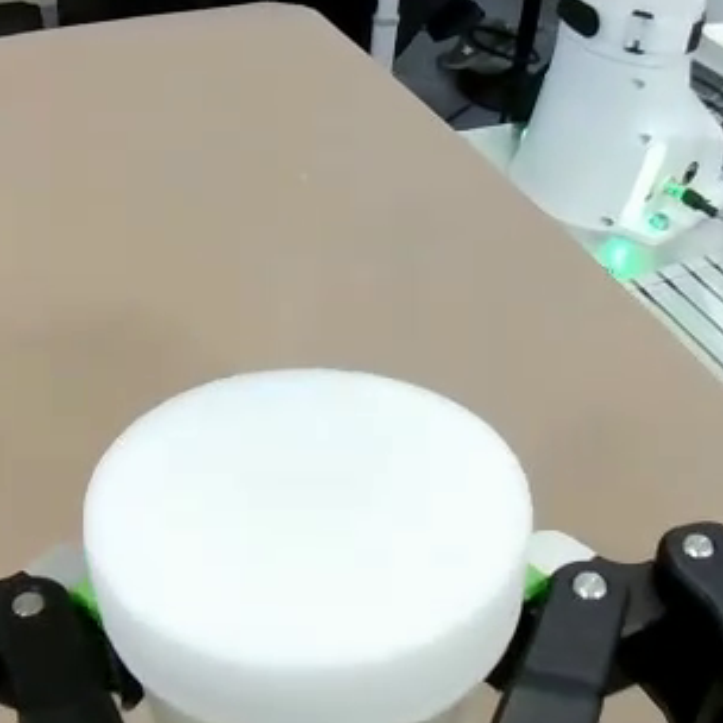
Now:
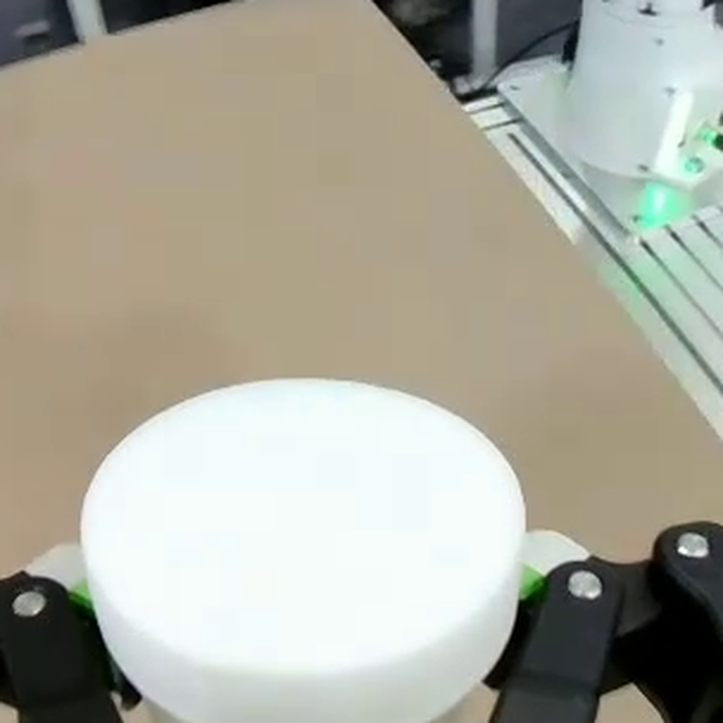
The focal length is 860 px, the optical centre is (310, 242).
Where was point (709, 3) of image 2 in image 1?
[691, 49]
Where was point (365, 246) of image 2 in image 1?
[361, 249]
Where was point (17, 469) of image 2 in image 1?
out of view
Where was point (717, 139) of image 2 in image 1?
[686, 193]
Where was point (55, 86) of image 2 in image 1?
out of view
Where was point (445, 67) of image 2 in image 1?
hidden
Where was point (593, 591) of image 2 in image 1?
on the gripper
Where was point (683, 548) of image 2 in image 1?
on the gripper
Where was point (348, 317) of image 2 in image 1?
[353, 322]
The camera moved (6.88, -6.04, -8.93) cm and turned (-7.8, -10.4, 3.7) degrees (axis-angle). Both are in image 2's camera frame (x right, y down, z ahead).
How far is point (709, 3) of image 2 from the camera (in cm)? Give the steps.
Same point in image 1: (691, 49)
Lens distortion: too large to triangulate
Depth: about 60.3 cm
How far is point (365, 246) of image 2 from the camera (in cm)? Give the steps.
Same point in image 1: (361, 249)
Lens distortion: small
Without the rotation = (361, 249) rotated by (7.8, 10.4, -3.7) degrees = (519, 121)
Disparity in x = 519 - 365 = 154 px
Pixels from centre = 519 - 310 = 209 px
Depth = (focal length * move right - pixels from centre * move ahead) / disparity = (860 * 6.88 - 209 * (-8.93)) / 154 = (5916.8 - (-1866.37)) / 154 = 7783.17 / 154 = 50.5 cm
